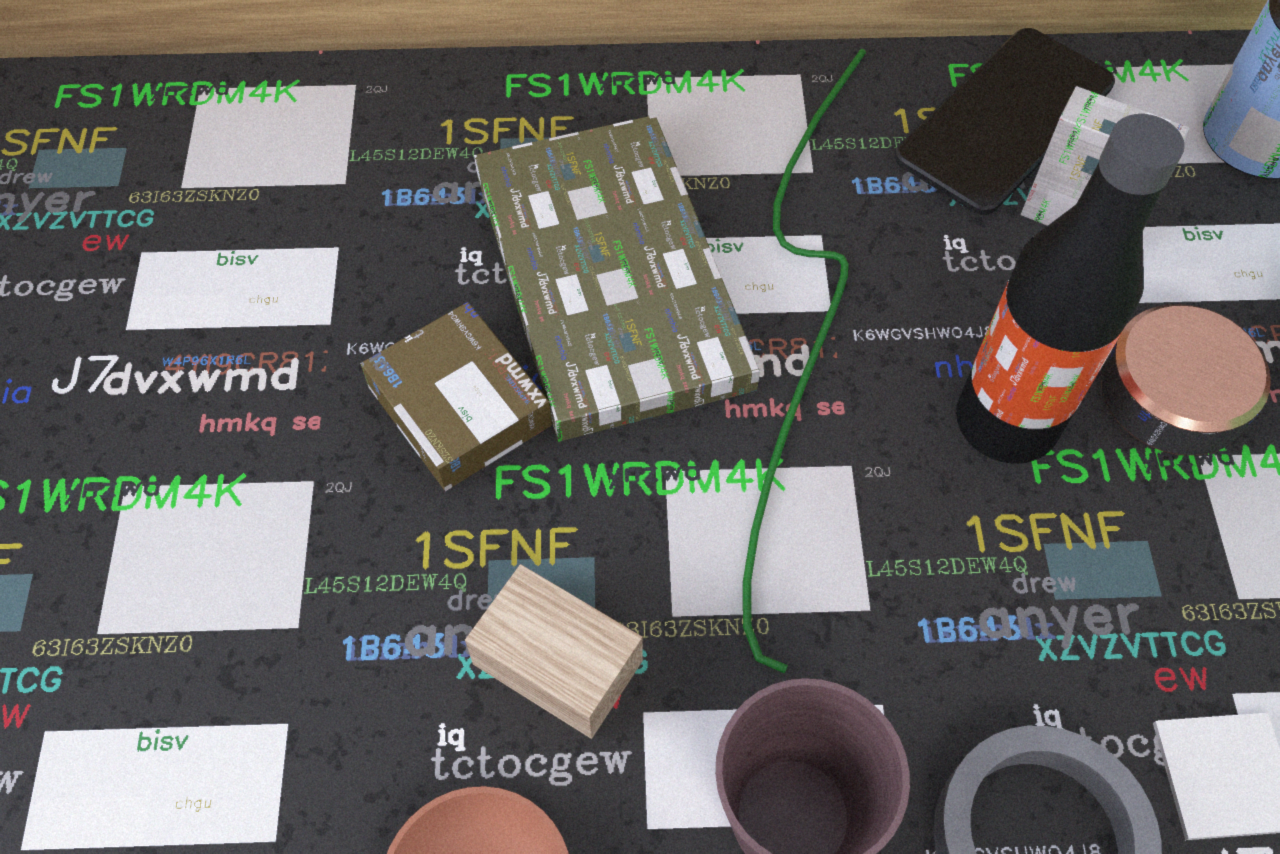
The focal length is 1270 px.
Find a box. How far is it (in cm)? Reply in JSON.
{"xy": [613, 278], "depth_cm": 75.3}
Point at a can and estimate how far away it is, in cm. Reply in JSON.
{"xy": [1185, 379], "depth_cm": 70.4}
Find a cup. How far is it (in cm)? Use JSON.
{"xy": [811, 771], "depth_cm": 62.8}
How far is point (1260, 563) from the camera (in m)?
0.688
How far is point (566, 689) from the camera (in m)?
0.615
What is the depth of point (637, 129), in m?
0.811
